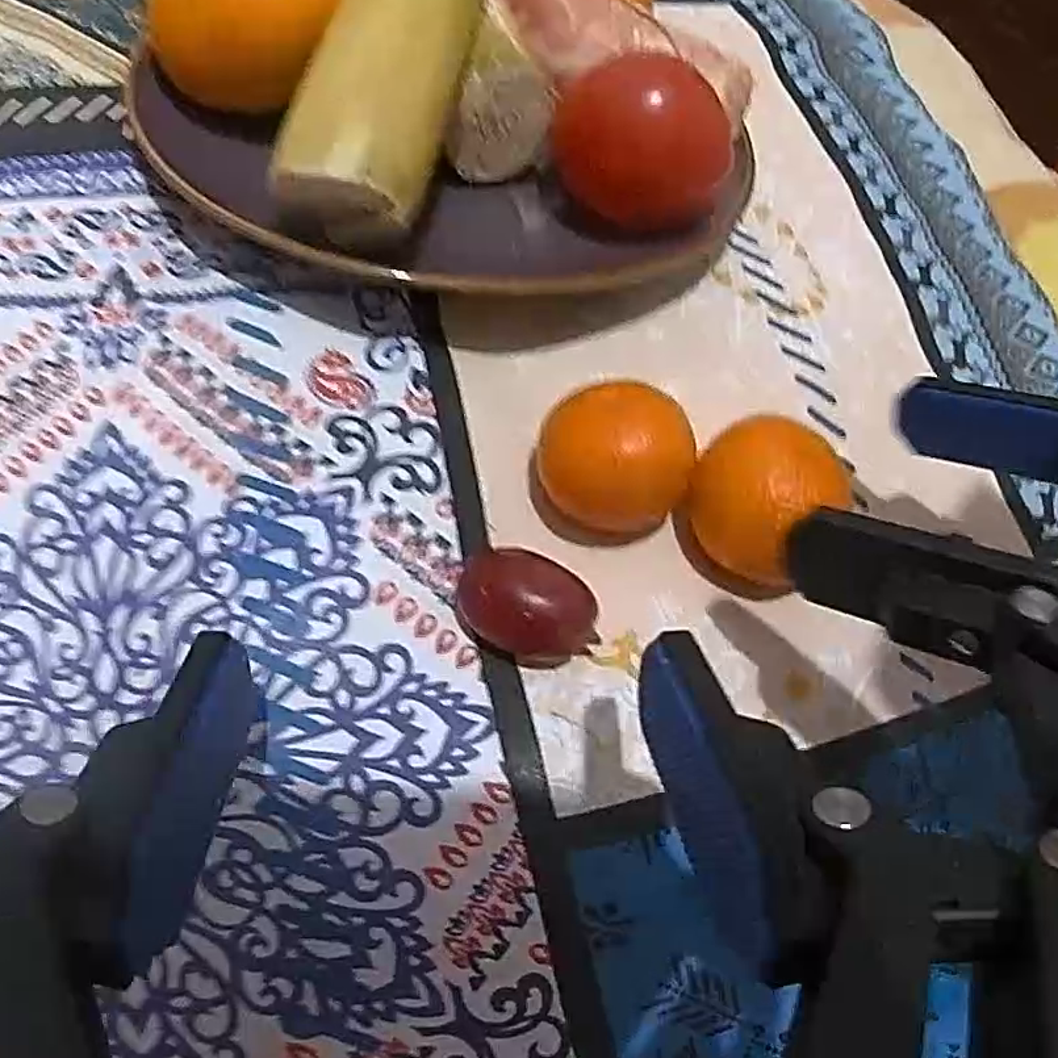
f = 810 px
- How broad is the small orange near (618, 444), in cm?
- roughly 3.2 cm
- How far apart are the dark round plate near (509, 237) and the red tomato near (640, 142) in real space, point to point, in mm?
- 44 mm or so.
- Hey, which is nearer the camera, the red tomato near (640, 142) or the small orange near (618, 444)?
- Pretty sure it's the small orange.
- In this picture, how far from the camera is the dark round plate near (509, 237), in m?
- Somewhere near 0.210 m.
